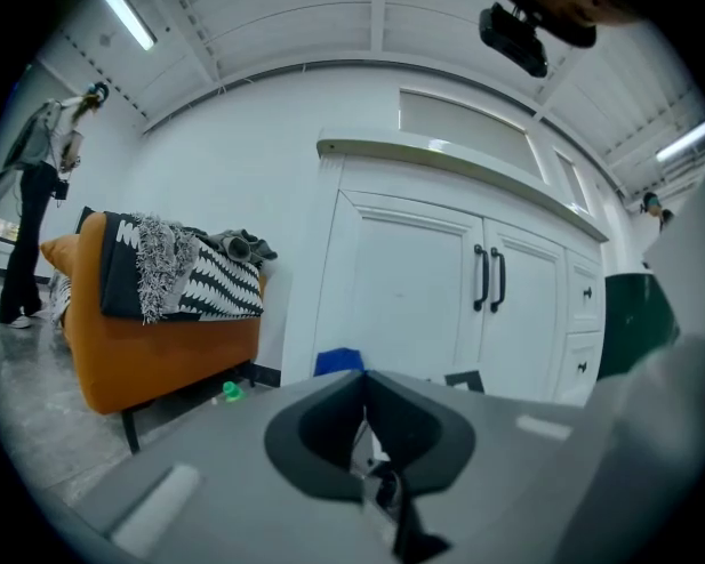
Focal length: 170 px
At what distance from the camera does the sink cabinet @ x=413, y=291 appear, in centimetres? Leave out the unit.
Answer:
27.1
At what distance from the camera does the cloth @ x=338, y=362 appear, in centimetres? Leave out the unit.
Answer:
22.8
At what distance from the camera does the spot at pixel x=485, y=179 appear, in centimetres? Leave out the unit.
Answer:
28.3
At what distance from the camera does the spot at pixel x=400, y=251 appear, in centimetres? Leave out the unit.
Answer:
28.0
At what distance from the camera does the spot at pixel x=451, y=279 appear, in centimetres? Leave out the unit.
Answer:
27.1
